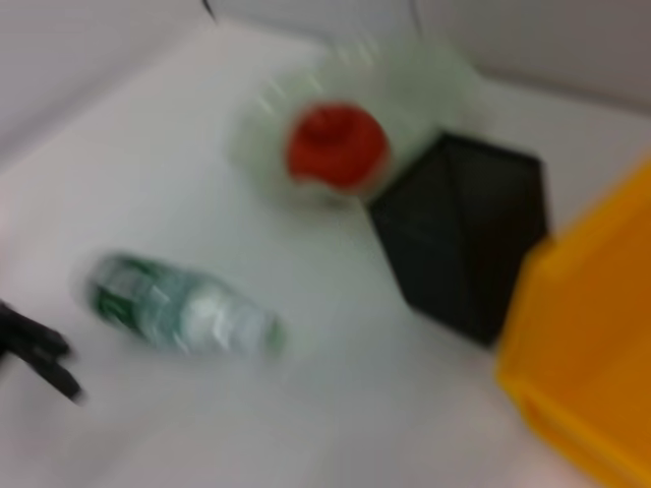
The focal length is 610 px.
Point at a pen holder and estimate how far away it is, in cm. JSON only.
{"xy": [464, 234], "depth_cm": 31.6}
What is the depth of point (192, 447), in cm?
39.7
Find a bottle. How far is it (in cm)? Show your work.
Position in the image: (182, 309)
Edges: (86, 284), (283, 340)
Size in pixels = sqrt((283 - 86)^2 + (340 - 284)^2) = 205 px
Physical size ≈ 14.7 cm
Distance = focal length * physical size / size in pixels = 610 * 14.7 / 205 = 43.7 cm
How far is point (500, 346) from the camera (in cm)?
37.5
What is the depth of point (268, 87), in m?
0.588
